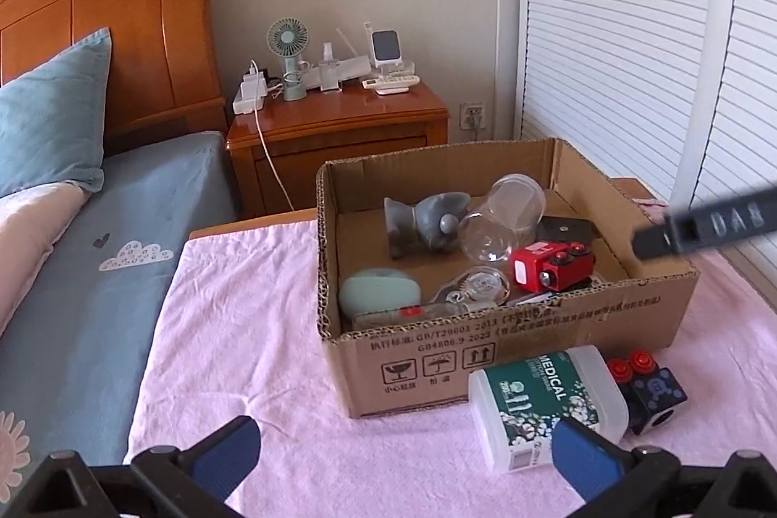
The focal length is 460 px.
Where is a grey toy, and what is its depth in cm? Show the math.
Location: (430, 224)
Endpoints: (386, 228), (460, 221)
Apparent span = sqrt((460 - 386)**2 + (228 - 221)**2) = 74 px
Real span ~ 6.0 cm
Distance = focal length * real span / apparent span = 460 * 6.0 / 74 = 37.3 cm
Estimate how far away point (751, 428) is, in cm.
26.1
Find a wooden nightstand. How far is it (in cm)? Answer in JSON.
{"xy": [306, 132], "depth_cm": 88.2}
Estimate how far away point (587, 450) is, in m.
0.111
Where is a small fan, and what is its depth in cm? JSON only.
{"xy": [286, 37], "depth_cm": 92.4}
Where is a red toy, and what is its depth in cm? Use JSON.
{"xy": [540, 266], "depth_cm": 32.6}
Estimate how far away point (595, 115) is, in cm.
92.6
